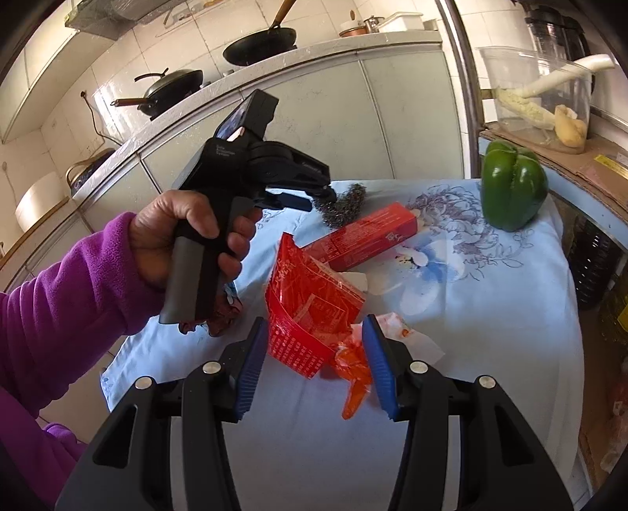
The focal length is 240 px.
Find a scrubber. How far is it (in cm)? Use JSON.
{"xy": [347, 206], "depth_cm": 27.6}
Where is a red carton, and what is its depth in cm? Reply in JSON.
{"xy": [365, 237], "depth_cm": 23.0}
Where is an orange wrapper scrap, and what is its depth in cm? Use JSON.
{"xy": [351, 373], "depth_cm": 13.3}
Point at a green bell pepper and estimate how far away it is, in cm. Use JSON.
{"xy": [512, 188], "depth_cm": 15.4}
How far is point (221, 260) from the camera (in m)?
0.170
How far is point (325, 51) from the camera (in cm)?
53.2
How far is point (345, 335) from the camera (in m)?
0.157
